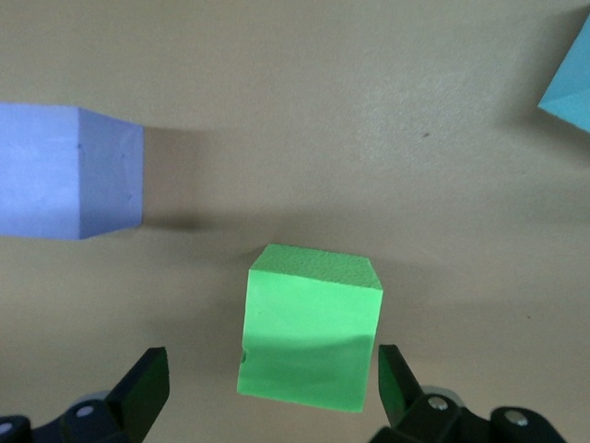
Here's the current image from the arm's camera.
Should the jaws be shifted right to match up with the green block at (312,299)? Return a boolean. True
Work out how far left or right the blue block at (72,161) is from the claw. Should be 8.9 centimeters to the left.
